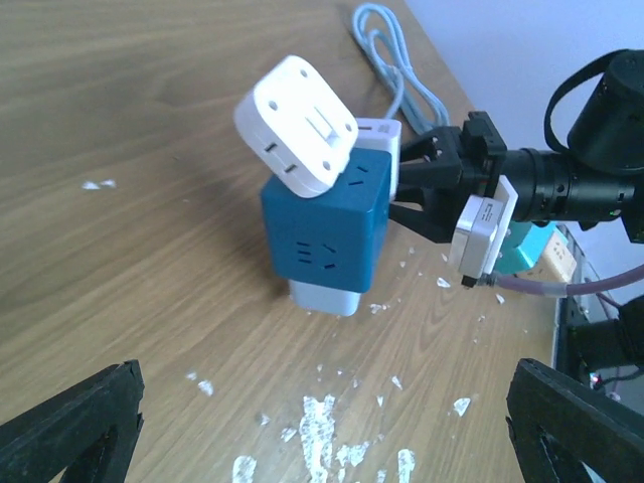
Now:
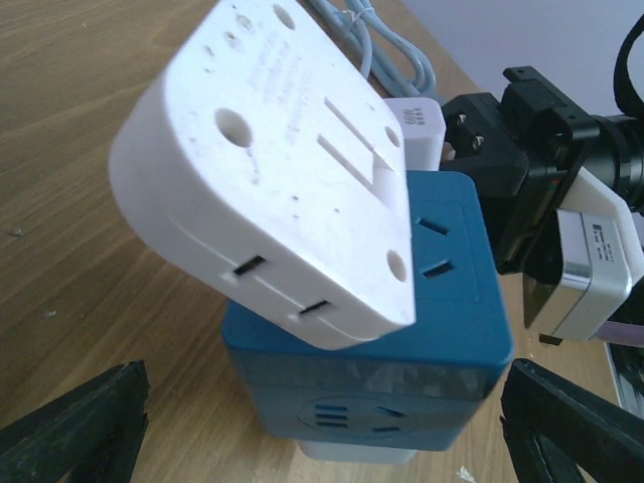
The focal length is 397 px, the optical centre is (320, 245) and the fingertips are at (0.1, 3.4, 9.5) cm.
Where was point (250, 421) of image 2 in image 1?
[270, 288]
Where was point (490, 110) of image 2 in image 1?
[453, 136]
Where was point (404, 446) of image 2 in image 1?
[341, 286]
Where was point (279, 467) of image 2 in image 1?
[280, 318]
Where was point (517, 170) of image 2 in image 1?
[455, 170]
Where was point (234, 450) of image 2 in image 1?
[259, 299]
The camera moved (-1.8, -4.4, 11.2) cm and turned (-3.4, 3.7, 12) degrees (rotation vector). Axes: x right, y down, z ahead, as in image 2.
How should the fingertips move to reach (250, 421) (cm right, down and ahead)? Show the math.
Match in image 1: (270, 288)
Lens distortion: small
With the camera's turn undone = (270, 288) rotated by (3.4, -3.7, -12) degrees = (252, 277)
Parallax in y = 277 - 421 = -144 px
Pixels from centre = 277 - 245 = 32 px
Depth = (focal length * move down - pixels from centre * move ahead) / parallax = (397 * (-4.4) - 32 * 11.2) / (-144) = (-1746.8 - 358.4) / (-144) = -2105.2 / (-144) = 14.6 cm
Right of the camera = (x - centre x) * depth / focal length = (250 - 320) * 14.6 / 397 = -2.6 cm
Down from the camera = (y - centre y) * depth / focal length = (421 - 245) * 14.6 / 397 = 6.5 cm
From the fingertips = (right, down, depth) - fingertips = (-2.6, 6.5, 14.6) - (0.1, 3.4, 9.5) = (-2.7, 3.1, 5.1) cm
Is that point where the fingertips would close? no
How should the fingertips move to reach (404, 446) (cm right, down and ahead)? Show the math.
Match in image 1: (341, 286)
Lens distortion: small
With the camera's turn undone = (341, 286) rotated by (3.4, -3.7, -12) degrees = (321, 260)
Parallax in y = 260 - 446 = -186 px
Pixels from centre = 260 - 245 = 15 px
Depth = (focal length * move down - pixels from centre * move ahead) / parallax = (397 * (-4.4) - 15 * 11.2) / (-186) = (-1746.8 - 168) / (-186) = -1914.8 / (-186) = 10.3 cm
Right of the camera = (x - centre x) * depth / focal length = (404 - 320) * 10.3 / 397 = 2.2 cm
Down from the camera = (y - centre y) * depth / focal length = (446 - 245) * 10.3 / 397 = 5.2 cm
From the fingertips = (right, down, depth) - fingertips = (2.2, 5.2, 10.3) - (0.1, 3.4, 9.5) = (2.1, 1.8, 0.8) cm
Is that point where the fingertips would close? no
